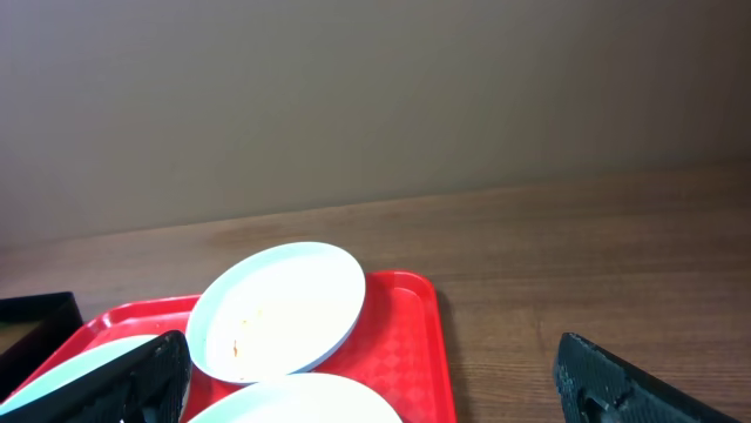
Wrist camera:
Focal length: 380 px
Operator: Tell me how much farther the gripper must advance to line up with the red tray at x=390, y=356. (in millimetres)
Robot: The red tray at x=390, y=356 is 176 millimetres ahead.
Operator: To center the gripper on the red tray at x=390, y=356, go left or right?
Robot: Right, I think.
